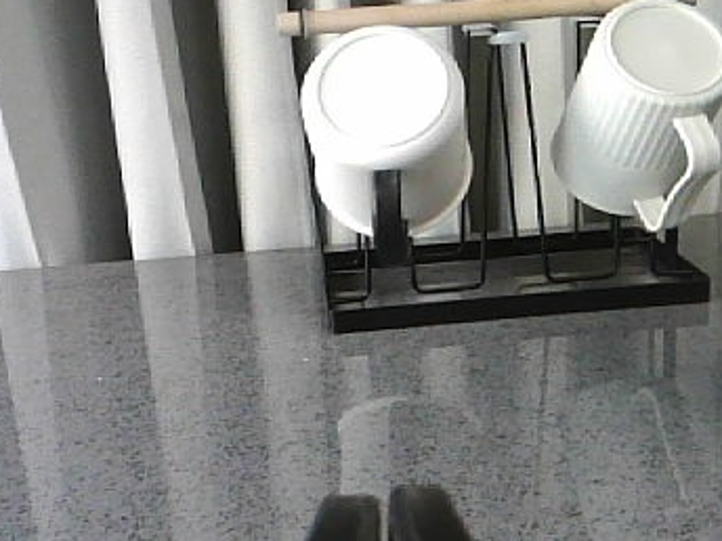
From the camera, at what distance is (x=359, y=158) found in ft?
1.695

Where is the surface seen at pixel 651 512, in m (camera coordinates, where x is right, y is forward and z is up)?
(0.107, 0.374, -0.089)

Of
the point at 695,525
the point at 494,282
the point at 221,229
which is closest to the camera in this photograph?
the point at 695,525

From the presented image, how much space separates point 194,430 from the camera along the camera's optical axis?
0.477m

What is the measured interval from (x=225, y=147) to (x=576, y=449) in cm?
42.7

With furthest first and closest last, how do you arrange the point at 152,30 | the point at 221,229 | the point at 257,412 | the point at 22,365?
the point at 221,229 → the point at 152,30 → the point at 22,365 → the point at 257,412

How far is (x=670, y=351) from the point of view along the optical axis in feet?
1.705

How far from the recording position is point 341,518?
103 millimetres

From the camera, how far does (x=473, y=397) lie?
0.487 metres

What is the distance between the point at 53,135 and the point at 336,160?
1.014ft

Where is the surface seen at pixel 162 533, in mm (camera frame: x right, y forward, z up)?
(-75, 391, -100)

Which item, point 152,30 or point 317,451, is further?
point 152,30

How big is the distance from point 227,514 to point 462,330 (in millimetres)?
214

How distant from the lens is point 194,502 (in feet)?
1.350

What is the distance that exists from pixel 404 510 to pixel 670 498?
31.0 centimetres

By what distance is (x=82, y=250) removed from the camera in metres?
0.783

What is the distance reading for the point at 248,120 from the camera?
741mm

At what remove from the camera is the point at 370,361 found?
54.1cm

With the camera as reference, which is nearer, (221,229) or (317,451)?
(317,451)

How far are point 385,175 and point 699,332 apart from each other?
187 millimetres

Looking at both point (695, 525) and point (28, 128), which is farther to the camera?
point (28, 128)

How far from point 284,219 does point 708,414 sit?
1.294 ft

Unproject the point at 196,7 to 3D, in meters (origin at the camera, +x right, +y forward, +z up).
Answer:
(-0.116, 0.741, 0.186)
